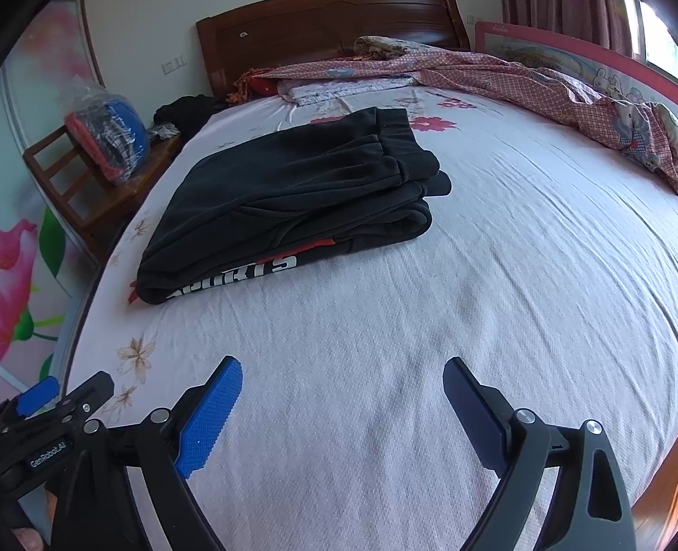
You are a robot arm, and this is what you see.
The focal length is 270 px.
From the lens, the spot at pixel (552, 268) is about 18 centimetres away.
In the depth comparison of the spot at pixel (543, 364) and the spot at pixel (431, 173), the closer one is the spot at pixel (543, 364).
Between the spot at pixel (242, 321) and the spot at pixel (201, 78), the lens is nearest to the spot at pixel (242, 321).
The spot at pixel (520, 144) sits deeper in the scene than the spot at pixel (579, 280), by 19 centimetres.
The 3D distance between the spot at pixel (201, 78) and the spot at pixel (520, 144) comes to 176 centimetres.
